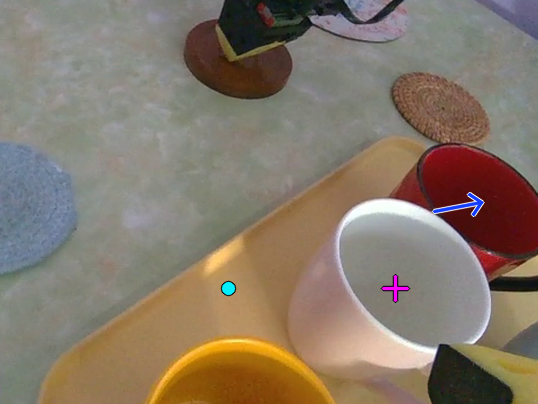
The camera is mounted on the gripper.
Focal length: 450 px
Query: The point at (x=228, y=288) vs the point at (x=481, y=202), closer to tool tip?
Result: The point at (x=228, y=288).
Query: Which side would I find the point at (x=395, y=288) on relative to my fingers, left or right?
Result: Right.
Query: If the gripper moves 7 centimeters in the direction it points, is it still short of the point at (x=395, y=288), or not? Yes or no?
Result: Yes.
